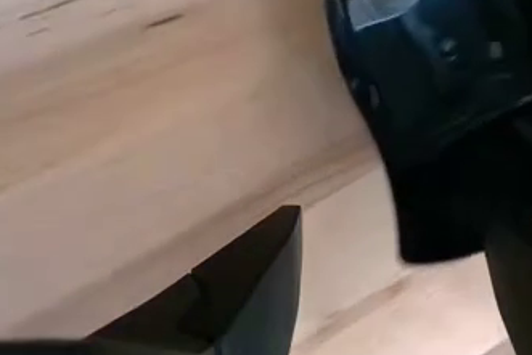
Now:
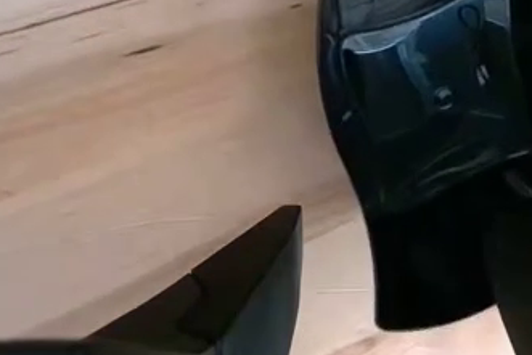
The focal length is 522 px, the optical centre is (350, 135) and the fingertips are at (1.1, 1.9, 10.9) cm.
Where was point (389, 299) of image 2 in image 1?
[411, 244]
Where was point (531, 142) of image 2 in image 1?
out of view
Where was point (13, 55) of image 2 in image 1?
[46, 33]
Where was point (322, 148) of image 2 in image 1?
[338, 104]
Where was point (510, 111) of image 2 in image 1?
[514, 57]
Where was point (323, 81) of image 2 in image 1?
[335, 40]
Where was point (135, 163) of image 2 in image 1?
[162, 128]
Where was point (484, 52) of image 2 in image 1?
[485, 0]
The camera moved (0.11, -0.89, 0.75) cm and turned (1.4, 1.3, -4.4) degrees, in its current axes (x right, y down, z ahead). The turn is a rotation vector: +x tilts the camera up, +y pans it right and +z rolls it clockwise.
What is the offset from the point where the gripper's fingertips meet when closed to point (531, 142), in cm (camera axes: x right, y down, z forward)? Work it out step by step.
In image 1: out of view, so can't triangulate
Depth ≈ 12.8 cm
Right of the camera = (x − centre x) × depth ÷ focal length = (531 − 350) × 12.8 ÷ 522 = 4.4 cm
Down from the camera = (y − centre y) × depth ÷ focal length = (142 − 135) × 12.8 ÷ 522 = 0.2 cm
From the fingertips = (right, down, depth) − fingertips = (4.4, 0.2, 12.8) − (1.1, 1.9, 10.9) = (3.3, -1.7, 1.9) cm
Would closing now pinch that exact spot? no
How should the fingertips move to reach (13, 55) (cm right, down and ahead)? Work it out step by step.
In image 1: (46, 33)
Lens distortion: small
Corrected for the turn = (46, 33) rotated by (-1.4, -1.3, 4.4) degrees = (40, 21)
Shift in y = 21 − 55 = -34 px
Pixels from centre = 21 − 135 = -114 px
Depth = (focal length × move down − pixels from centre × move ahead) ÷ shift = (522 × (-0.89) − (-114) × 0.75) ÷ (-34) = (-464.58 − (-85.5)) ÷ (-34) = -379.08 ÷ (-34) = 11.1 cm
Right of the camera = (x − centre x) × depth ÷ focal length = (13 − 350) × 11.1 ÷ 522 = -7.2 cm
Down from the camera = (y − centre y) × depth ÷ focal length = (55 − 135) × 11.1 ÷ 522 = -1.7 cm
From the fingertips = (right, down, depth) − fingertips = (-7.2, -1.7, 11.1) − (1.1, 1.9, 10.9) = (-8.3, -3.6, 0.2) cm
Would closing now pinch that exact spot? no
